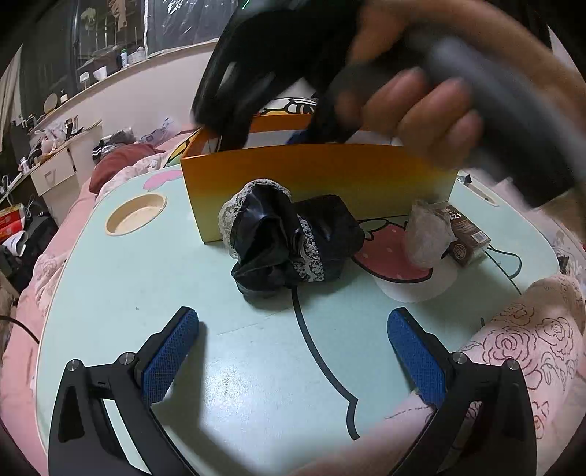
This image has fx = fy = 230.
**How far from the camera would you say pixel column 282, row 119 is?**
About 24.0 cm

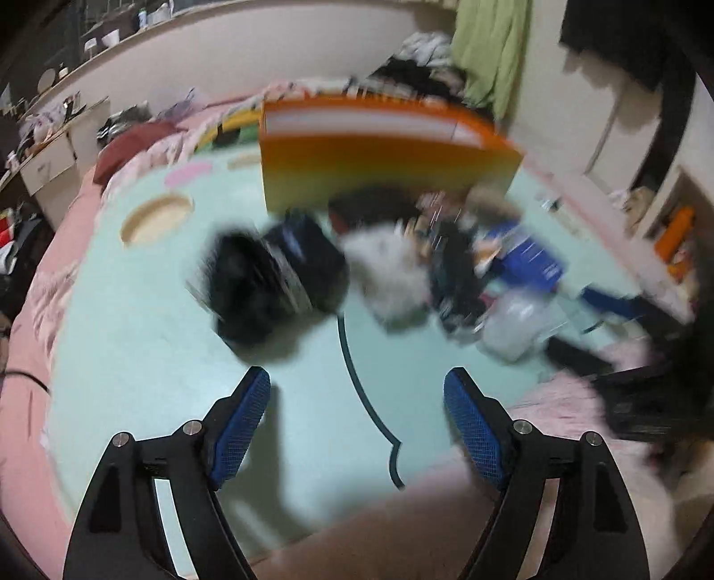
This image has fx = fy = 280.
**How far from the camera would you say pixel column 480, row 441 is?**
About 7.6 cm

